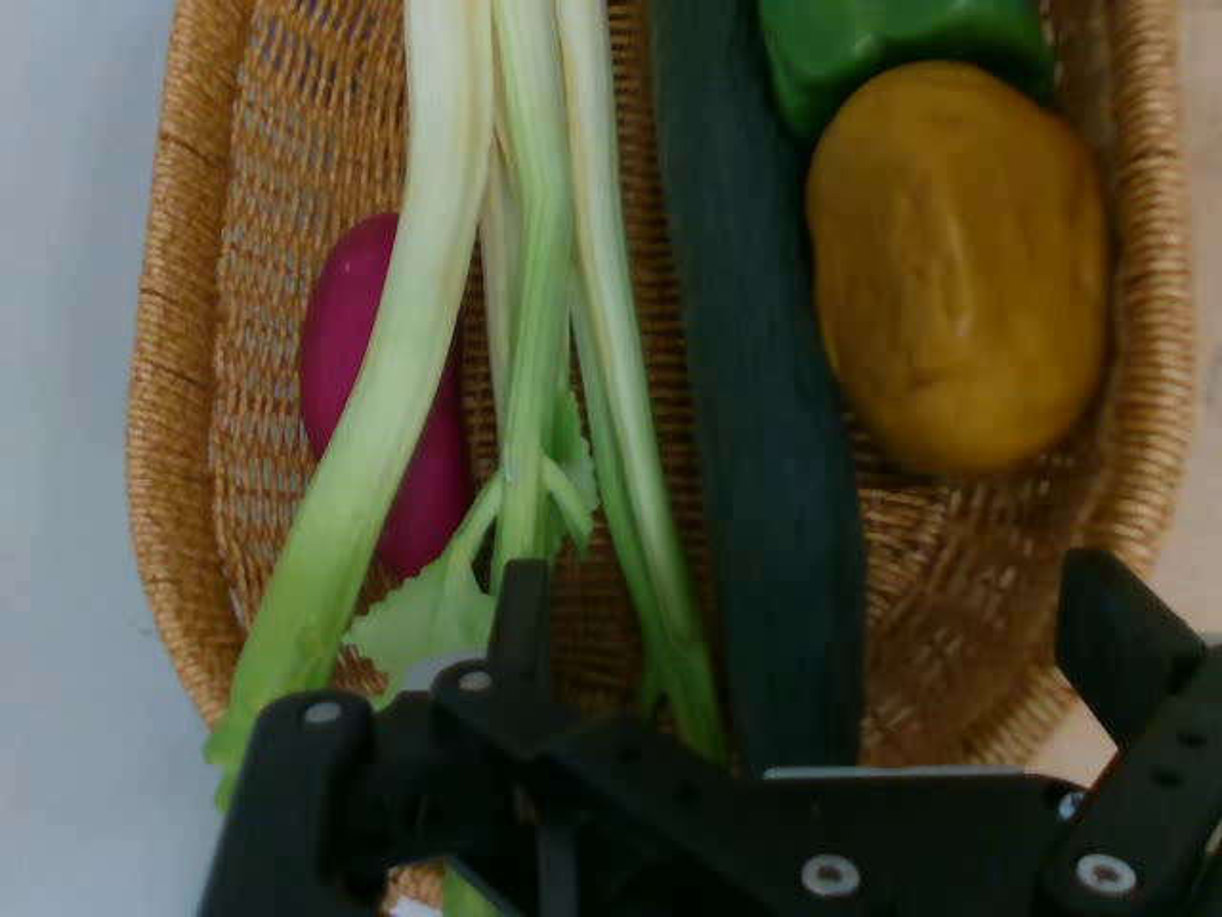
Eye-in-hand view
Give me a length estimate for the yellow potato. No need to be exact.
9 cm.

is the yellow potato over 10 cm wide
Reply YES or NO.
NO.

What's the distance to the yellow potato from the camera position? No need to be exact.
24 cm.

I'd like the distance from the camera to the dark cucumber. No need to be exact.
26 cm.

